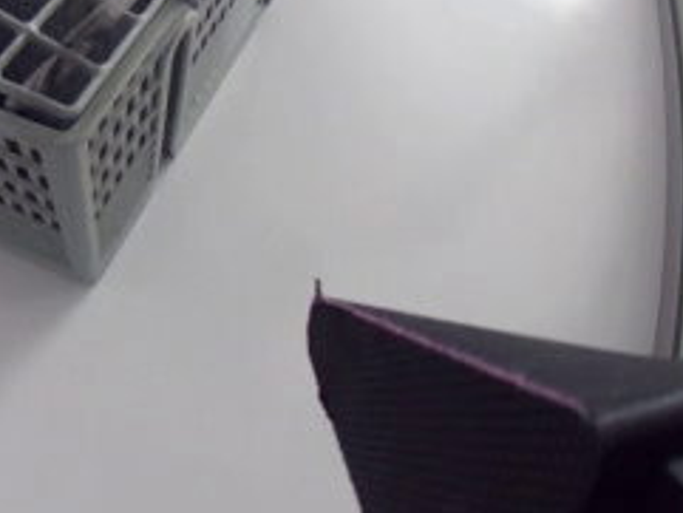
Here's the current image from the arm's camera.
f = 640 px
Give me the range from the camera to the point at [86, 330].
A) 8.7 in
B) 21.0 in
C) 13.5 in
A
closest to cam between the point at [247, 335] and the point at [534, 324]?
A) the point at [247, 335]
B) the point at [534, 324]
A
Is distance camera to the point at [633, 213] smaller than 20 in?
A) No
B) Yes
B
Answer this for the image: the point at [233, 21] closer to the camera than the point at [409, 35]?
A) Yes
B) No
A
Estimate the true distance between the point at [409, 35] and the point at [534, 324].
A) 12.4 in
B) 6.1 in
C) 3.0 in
B
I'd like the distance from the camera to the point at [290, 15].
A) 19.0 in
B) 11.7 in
B
